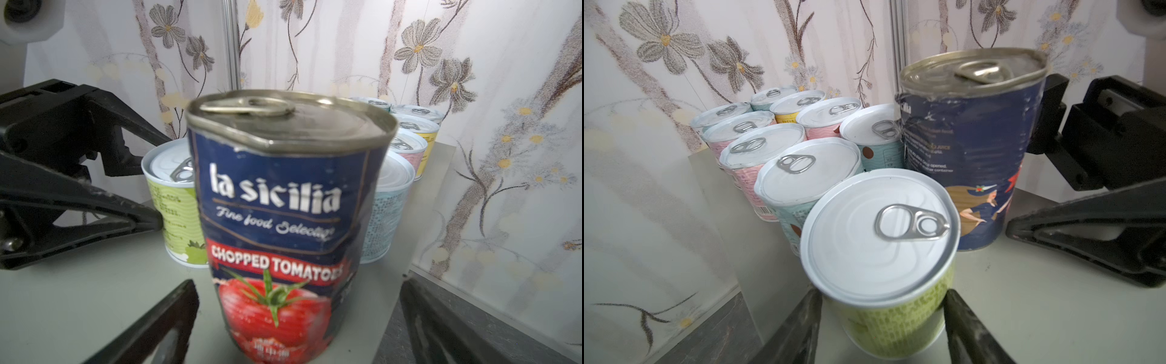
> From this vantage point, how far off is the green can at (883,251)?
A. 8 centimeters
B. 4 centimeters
A.
